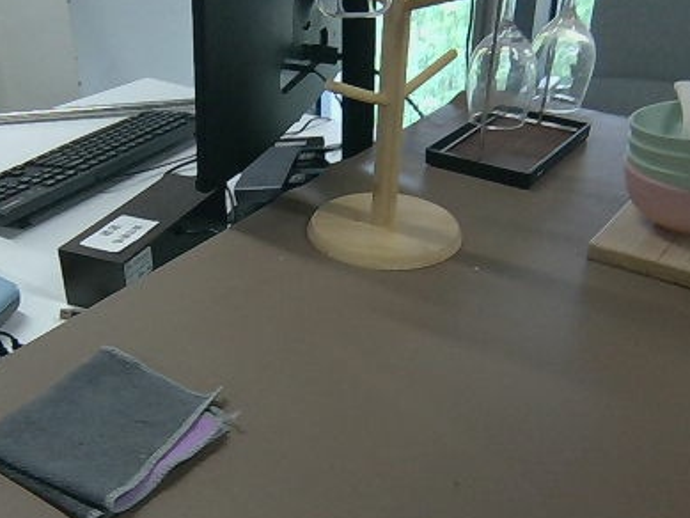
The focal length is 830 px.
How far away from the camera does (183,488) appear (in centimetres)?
50.3

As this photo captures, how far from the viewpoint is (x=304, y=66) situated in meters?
1.042

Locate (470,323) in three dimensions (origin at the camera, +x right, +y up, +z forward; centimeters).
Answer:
(10.4, -5.4, 69.0)

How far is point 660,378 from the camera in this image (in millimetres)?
631

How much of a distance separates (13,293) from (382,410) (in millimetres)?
458

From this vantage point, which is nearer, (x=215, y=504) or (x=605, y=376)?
(x=215, y=504)

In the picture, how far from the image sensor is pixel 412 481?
1.700ft

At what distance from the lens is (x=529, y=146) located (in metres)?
1.044

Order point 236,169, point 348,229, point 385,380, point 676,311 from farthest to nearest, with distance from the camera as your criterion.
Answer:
point 236,169, point 348,229, point 676,311, point 385,380

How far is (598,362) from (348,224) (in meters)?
0.286

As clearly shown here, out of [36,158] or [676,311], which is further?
[36,158]

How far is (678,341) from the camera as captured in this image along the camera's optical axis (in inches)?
26.65

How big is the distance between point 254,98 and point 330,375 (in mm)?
392

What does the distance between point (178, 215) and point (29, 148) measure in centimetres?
48.9

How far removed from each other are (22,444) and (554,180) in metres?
0.686

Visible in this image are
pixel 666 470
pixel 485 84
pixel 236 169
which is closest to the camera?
pixel 666 470

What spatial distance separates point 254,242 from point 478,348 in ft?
0.855

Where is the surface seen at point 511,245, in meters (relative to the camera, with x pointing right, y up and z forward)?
(0.164, 0.013, 0.822)

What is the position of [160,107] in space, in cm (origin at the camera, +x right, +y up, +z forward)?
(-32.8, 26.9, 146.5)

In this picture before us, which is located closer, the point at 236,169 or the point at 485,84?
the point at 236,169

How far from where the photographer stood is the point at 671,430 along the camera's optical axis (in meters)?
0.578

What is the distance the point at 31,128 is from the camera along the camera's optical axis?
1.385 metres

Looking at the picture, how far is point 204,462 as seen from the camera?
0.525 m
